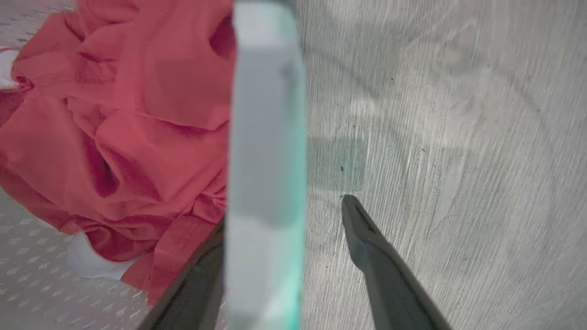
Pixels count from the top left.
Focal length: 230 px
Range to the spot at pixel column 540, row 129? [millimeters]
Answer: roughly 169 millimeters
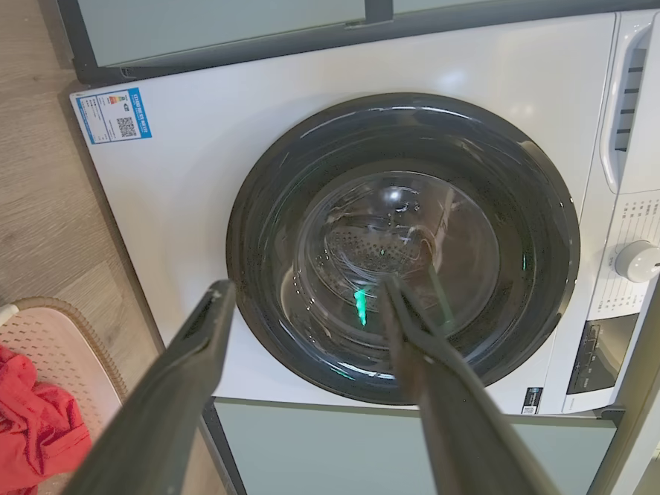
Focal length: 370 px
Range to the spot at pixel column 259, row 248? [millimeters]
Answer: roughly 536 millimeters
